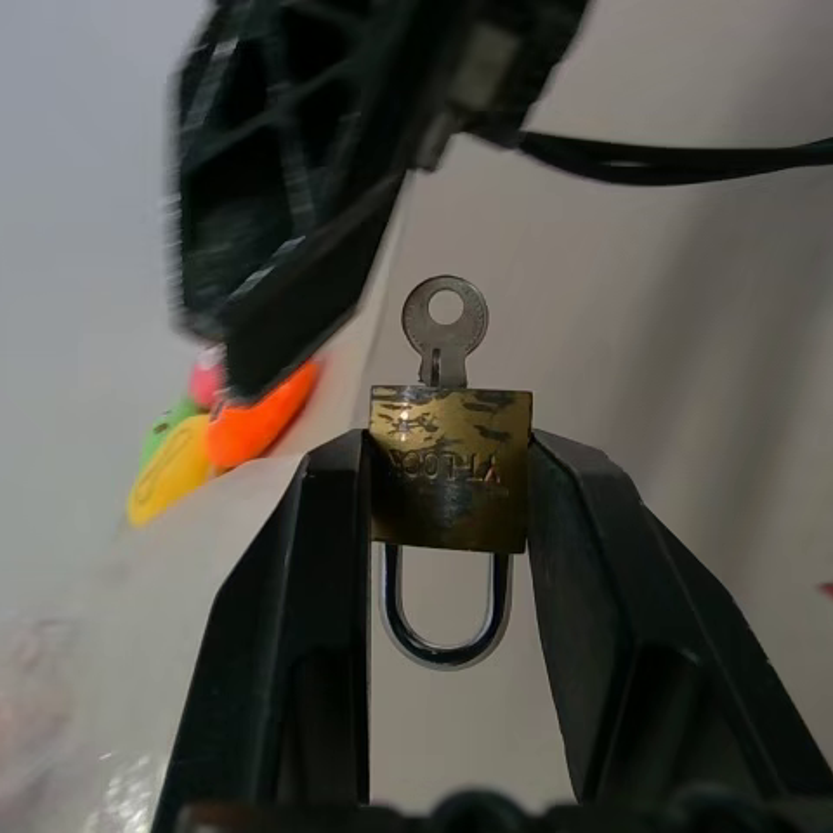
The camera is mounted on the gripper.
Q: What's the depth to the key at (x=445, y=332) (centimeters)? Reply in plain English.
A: The range from the camera to the key at (x=445, y=332) is 10 cm.
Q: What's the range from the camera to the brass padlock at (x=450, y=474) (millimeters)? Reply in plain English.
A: In this image, the depth of the brass padlock at (x=450, y=474) is roughly 94 mm.
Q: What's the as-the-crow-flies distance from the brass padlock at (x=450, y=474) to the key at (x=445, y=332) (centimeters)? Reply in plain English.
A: The real-world distance between the brass padlock at (x=450, y=474) and the key at (x=445, y=332) is approximately 2 cm.
